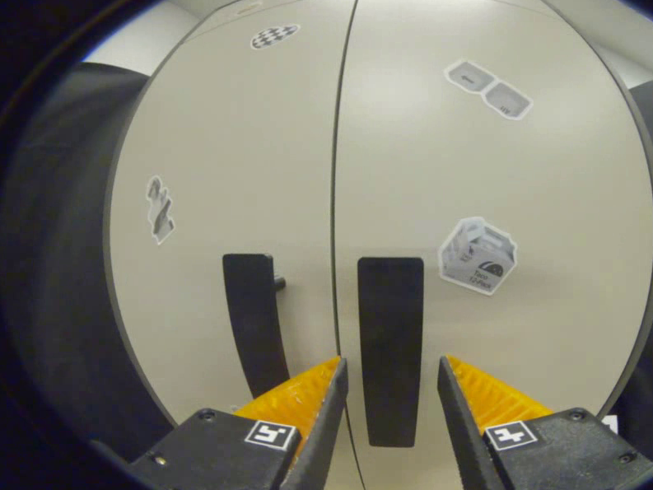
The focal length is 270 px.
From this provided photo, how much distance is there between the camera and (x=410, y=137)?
0.459 ft

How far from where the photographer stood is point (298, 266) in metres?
0.164

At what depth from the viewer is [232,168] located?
0.562 feet

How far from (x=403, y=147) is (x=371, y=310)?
106mm

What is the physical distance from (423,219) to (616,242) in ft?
0.491

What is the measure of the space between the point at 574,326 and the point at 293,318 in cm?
19.5

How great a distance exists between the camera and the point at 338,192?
0.499 feet

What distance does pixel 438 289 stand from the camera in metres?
0.138

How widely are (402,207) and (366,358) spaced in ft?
0.317

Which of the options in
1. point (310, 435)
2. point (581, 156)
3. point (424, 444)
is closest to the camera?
point (310, 435)

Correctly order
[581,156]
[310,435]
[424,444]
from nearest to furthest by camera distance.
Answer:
1. [310,435]
2. [581,156]
3. [424,444]

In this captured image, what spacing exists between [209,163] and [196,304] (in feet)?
0.388

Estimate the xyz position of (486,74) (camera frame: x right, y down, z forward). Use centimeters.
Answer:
(10.0, -14.2, 12.4)

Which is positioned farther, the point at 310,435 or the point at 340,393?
the point at 340,393

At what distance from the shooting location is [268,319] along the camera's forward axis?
0.445ft

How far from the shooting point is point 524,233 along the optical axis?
12.2 cm

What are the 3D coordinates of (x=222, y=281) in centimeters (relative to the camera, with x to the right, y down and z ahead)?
(-7.5, 2.7, 17.6)

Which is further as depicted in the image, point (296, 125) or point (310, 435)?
point (296, 125)

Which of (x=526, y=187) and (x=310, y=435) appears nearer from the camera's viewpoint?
(x=310, y=435)

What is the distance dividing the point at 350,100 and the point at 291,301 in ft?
0.502

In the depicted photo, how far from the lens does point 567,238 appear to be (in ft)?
0.370

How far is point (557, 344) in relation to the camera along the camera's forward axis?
114 mm

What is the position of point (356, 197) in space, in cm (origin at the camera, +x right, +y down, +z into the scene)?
(1.7, -3.1, 14.9)
